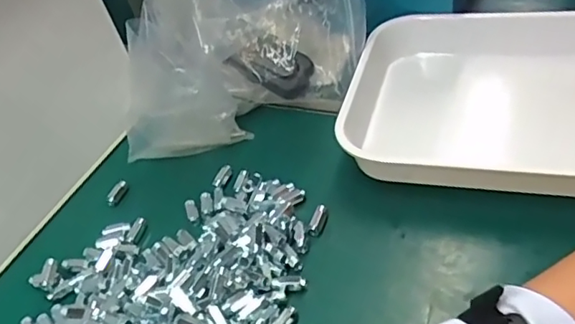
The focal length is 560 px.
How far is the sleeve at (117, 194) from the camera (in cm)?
56.1
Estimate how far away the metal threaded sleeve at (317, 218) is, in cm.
48.1
